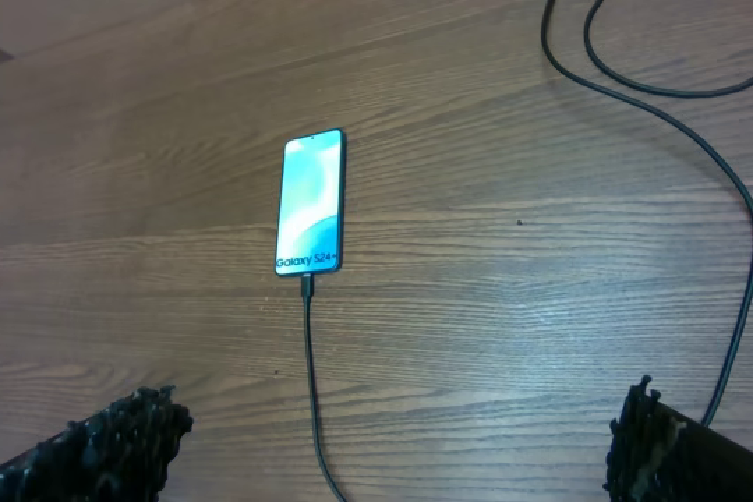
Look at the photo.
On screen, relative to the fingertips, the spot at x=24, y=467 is lower.
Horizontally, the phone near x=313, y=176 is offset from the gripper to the left.
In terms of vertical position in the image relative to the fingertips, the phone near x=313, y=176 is further up.
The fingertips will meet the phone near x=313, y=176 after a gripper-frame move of 9.6 cm left, 5.8 cm down and 39.8 cm forward.
